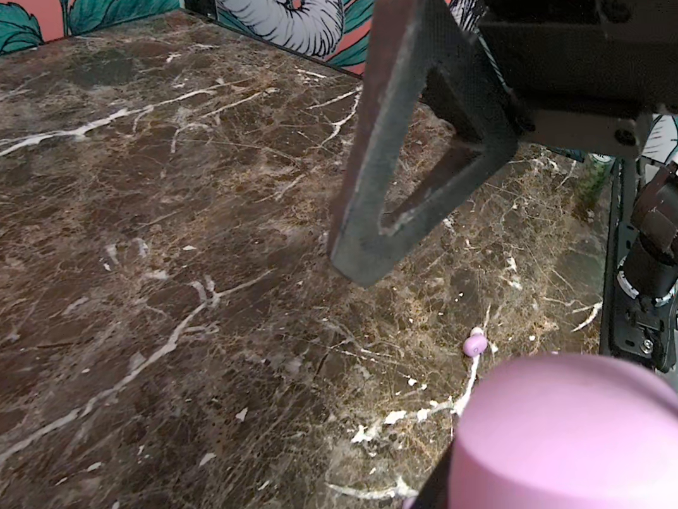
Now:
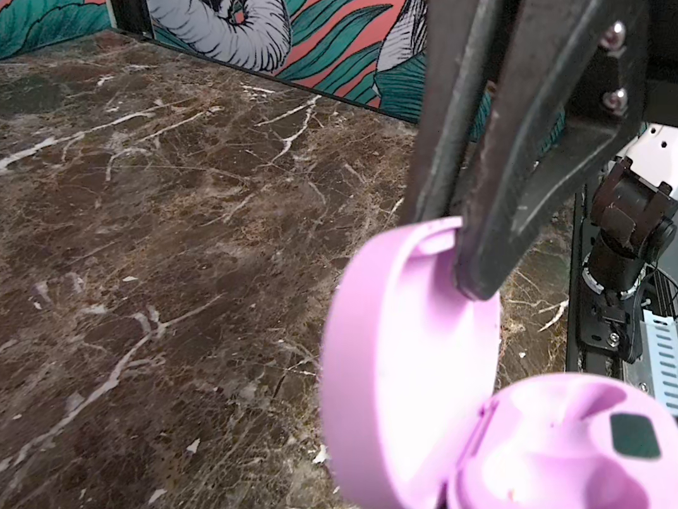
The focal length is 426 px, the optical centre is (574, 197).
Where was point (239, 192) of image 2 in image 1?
[291, 172]
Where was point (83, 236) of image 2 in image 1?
[149, 204]
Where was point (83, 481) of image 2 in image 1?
[142, 438]
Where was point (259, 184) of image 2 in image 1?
[309, 166]
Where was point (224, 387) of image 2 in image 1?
[271, 360]
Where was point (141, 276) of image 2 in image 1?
[199, 246]
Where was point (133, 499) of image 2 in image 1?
[186, 460]
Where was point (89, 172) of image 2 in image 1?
[156, 143]
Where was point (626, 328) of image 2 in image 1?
[660, 336]
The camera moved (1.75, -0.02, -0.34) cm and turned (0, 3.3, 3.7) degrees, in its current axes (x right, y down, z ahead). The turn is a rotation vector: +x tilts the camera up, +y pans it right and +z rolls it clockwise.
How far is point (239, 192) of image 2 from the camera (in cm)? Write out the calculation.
Same point in image 1: (291, 172)
Lens distortion: small
With the camera's turn undone = (291, 172) rotated by (0, -3.3, -3.7) degrees = (253, 191)
Shift in x = 253 - 239 = 14 px
Pixels from centre = 253 - 574 = -321 px
Depth = (focal length · move right - pixels from centre · move ahead) / shift = (426 · 1.75 - (-321) · (-0.34)) / 14 = (745.5 - 109.14) / 14 = 636.36 / 14 = 45.5 cm
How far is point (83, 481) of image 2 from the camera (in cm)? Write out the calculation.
Same point in image 1: (142, 438)
Lens distortion: small, but non-square pixels can throw off triangulation
Estimated depth ≈ 25.7 cm
